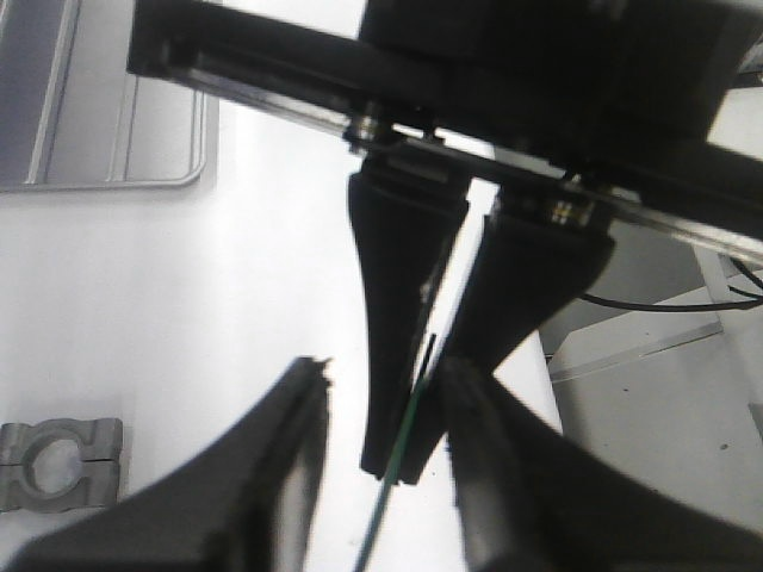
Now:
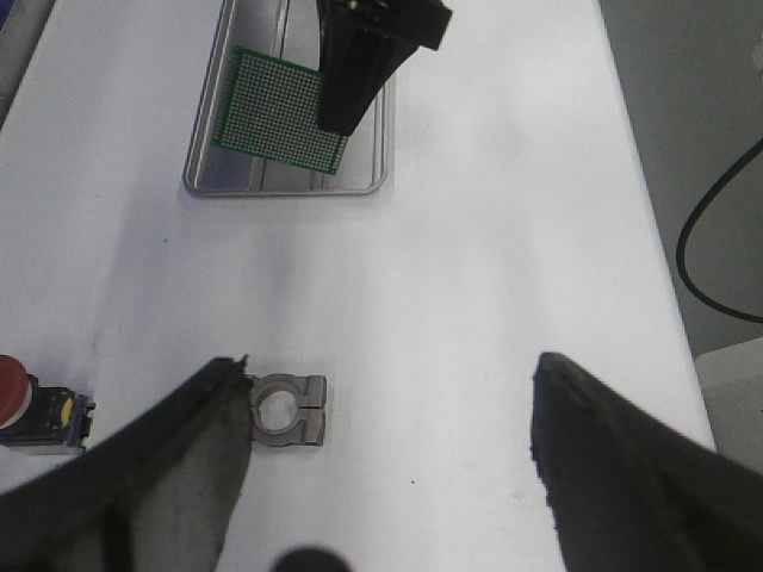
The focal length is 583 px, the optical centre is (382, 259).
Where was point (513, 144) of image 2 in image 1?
hidden
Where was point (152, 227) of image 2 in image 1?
out of view
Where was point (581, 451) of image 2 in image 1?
on the gripper
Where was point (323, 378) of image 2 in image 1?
[116, 421]
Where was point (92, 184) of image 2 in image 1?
out of view
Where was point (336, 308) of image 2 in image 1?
[140, 328]
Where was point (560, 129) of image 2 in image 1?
hidden
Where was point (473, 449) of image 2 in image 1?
hidden
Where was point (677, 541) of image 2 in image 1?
on the gripper
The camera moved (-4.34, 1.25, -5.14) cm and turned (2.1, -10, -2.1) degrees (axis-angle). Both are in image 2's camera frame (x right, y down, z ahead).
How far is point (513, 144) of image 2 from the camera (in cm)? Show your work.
In image 1: hidden, so can't triangulate
Estimated depth ≈ 43.1 cm
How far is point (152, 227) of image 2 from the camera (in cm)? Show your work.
In image 1: out of view, so can't triangulate
Estimated depth ≈ 41.1 cm
